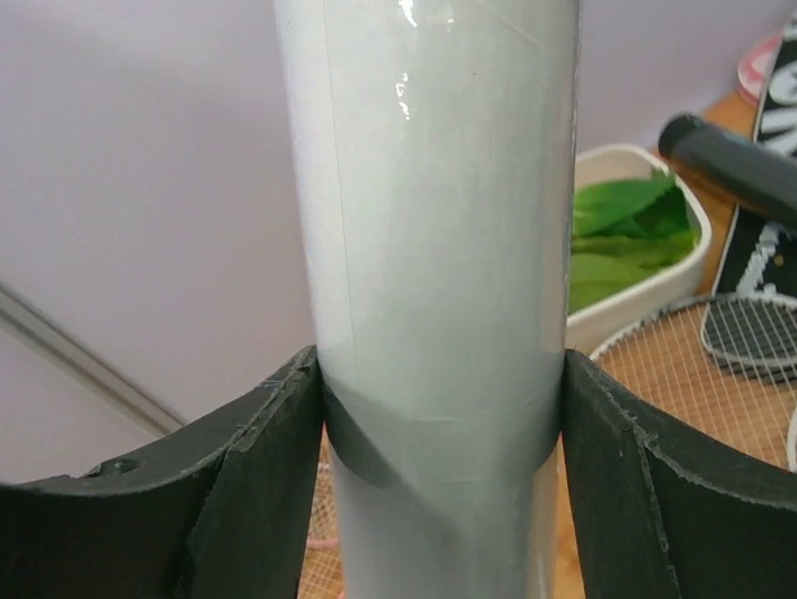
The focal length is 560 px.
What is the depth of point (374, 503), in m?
0.13
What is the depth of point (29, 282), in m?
0.63
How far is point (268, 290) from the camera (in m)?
0.74
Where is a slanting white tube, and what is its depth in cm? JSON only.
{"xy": [430, 59], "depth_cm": 9.3}
